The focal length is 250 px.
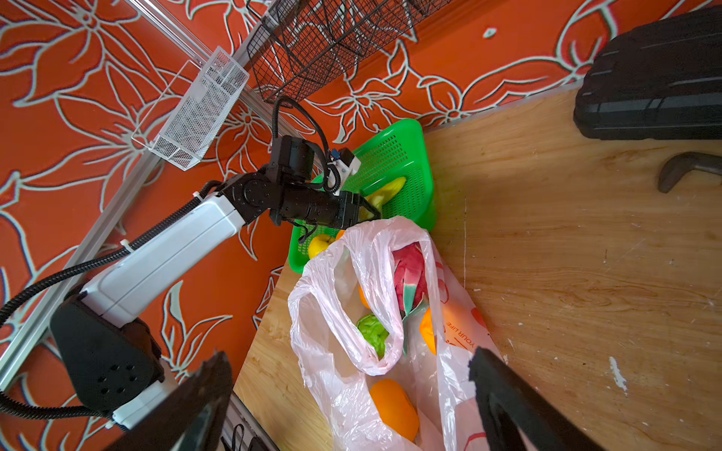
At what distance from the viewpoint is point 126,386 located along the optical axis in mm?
284

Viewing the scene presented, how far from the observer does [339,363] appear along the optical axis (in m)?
0.34

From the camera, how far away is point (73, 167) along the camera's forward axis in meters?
0.52

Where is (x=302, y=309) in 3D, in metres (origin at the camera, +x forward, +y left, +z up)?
(0.323, 0.064, -0.110)

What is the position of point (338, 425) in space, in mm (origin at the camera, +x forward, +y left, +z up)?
(315, 18, -242)

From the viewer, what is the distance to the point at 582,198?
13.88 inches

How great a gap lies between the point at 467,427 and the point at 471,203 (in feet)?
1.11

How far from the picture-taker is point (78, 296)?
10.69 inches

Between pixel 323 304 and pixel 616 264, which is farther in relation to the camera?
pixel 616 264

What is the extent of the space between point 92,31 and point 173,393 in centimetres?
82.4

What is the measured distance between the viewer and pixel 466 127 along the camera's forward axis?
55.7cm

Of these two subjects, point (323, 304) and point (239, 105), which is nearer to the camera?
point (323, 304)

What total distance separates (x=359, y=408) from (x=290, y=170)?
1.082 feet

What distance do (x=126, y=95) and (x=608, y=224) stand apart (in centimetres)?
93.1

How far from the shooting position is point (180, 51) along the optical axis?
2.173ft

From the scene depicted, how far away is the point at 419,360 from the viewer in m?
0.39
